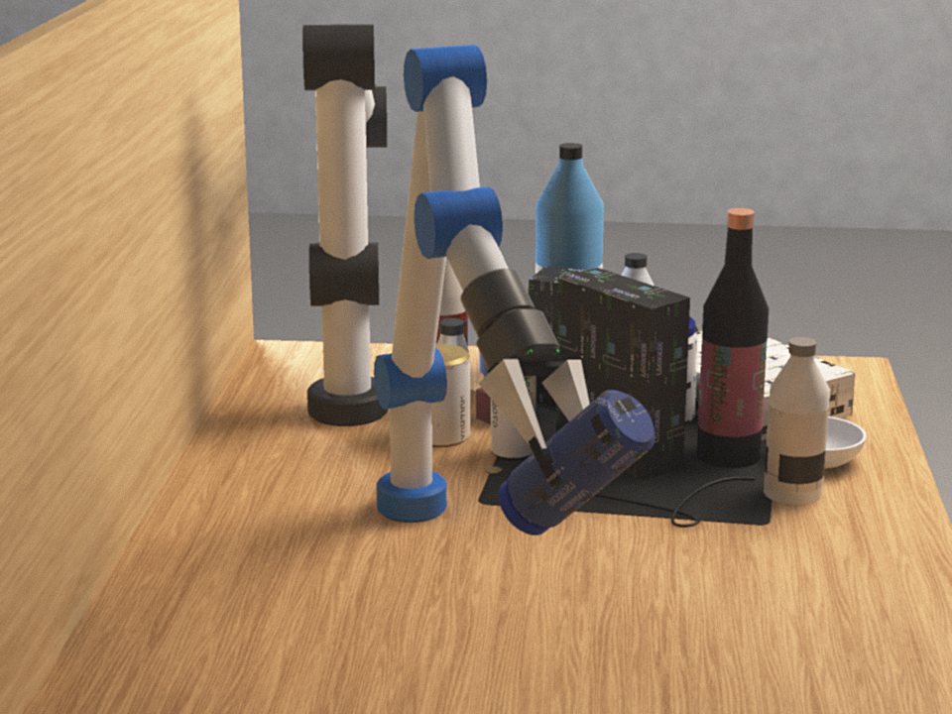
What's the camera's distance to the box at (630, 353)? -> approx. 6.7 ft
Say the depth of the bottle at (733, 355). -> approx. 6.8 ft
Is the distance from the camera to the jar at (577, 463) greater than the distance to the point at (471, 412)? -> no
